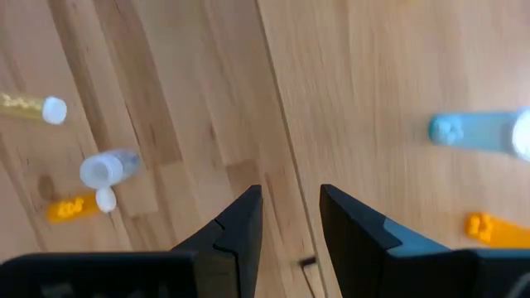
Suppose the image is mirrored top-to-bottom; is the pale yellow bottle seen at (45, 108) then positioned lower in it than the orange bottle seen at (93, 203)?
=> yes
Swiping the pale yellow bottle seen at (45, 108) away from the gripper: right or left, from the camera's view?
=> left
If this photo were placed immediately to the right of another photo, would the pale yellow bottle seen at (45, 108) be closer to the join than to this photo's outer edge?
=> yes
To drag the orange bottle seen at (93, 203) toward the middle of the image, which side of it do you hold, left or right?
=> right
